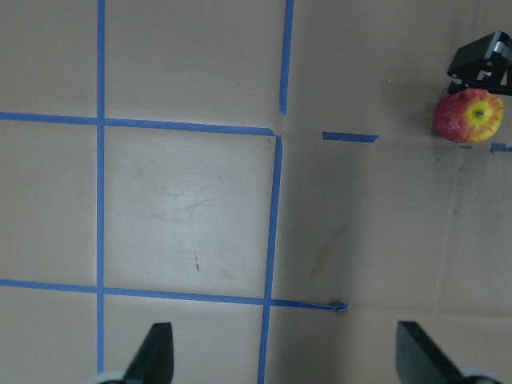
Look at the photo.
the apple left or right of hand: right
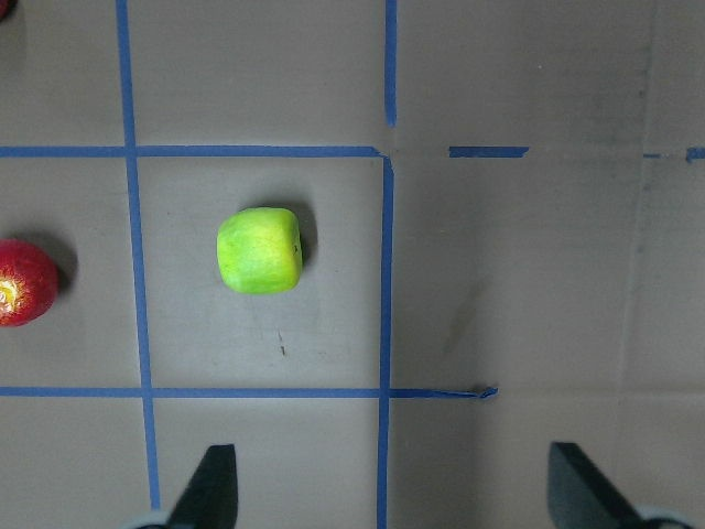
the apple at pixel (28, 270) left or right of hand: left
